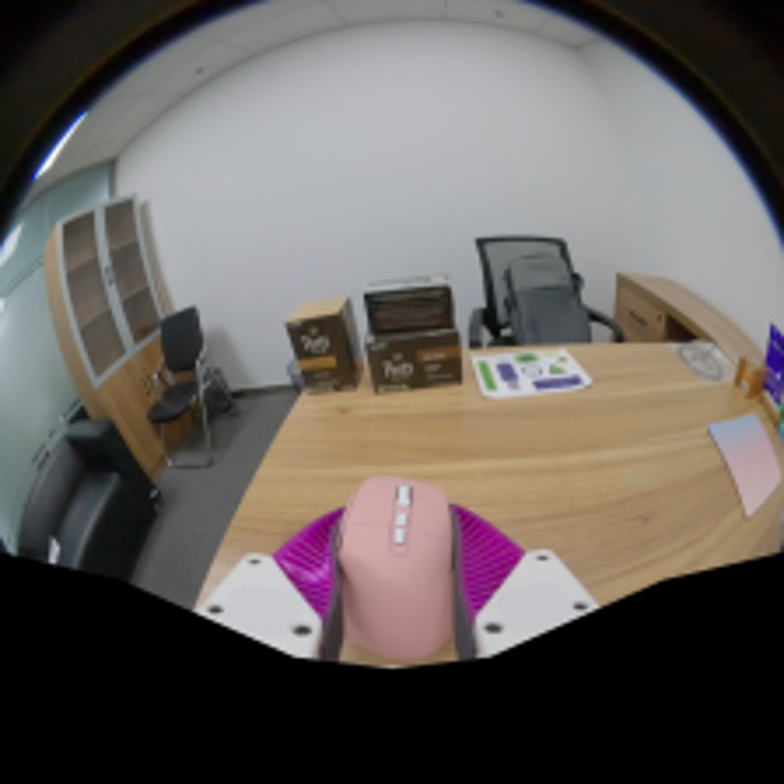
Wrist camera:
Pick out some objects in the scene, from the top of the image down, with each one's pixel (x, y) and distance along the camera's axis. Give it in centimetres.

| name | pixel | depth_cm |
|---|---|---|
| black chair | [533, 288] | 103.1 |
| gray backpack | [544, 306] | 101.9 |
| wooden drawer cabinet | [642, 323] | 94.6 |
| brown cardboard box | [323, 334] | 49.4 |
| brown cardboard box | [400, 358] | 48.8 |
| black chair | [183, 376] | 188.6 |

